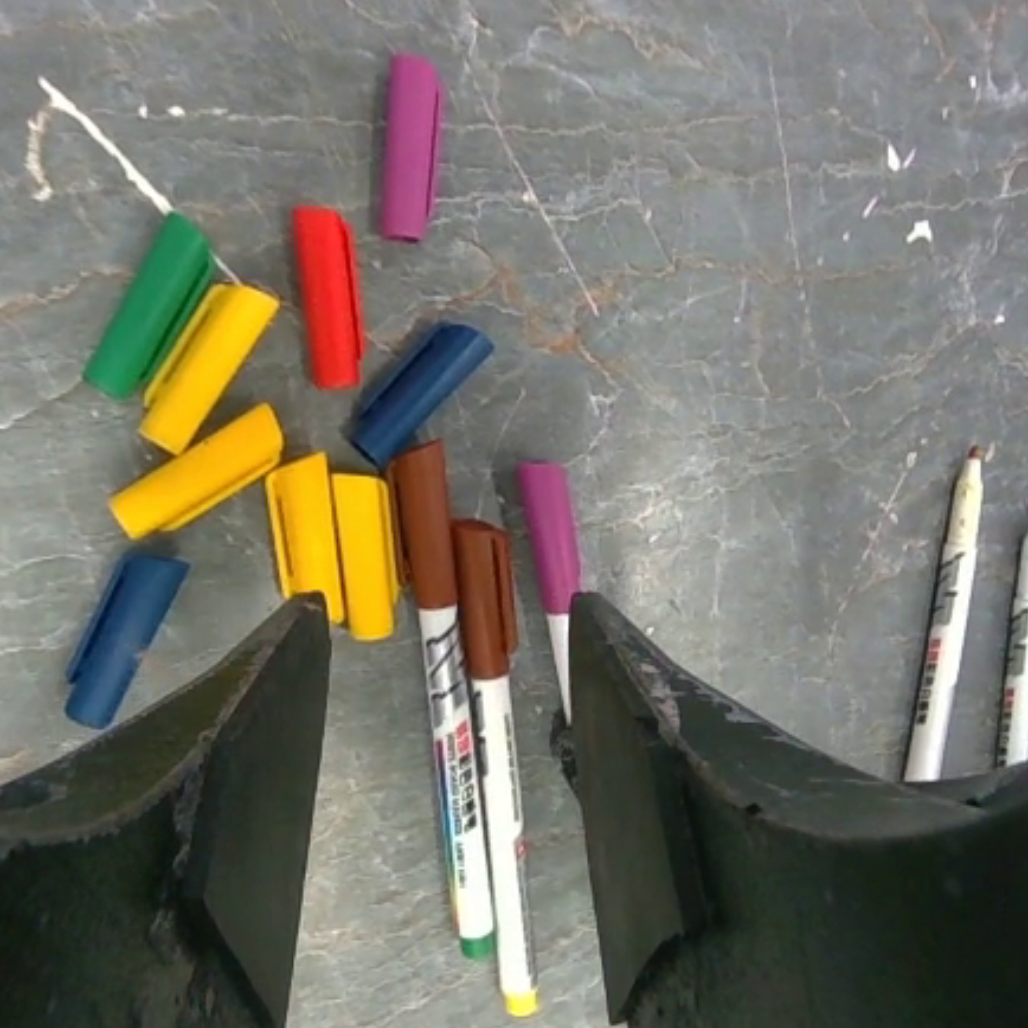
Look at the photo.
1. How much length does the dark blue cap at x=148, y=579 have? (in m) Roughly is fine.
0.04 m
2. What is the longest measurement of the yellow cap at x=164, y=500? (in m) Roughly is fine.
0.04 m
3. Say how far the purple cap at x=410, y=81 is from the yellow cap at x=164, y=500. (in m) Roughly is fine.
0.11 m
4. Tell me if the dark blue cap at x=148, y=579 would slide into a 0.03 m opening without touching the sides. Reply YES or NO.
YES
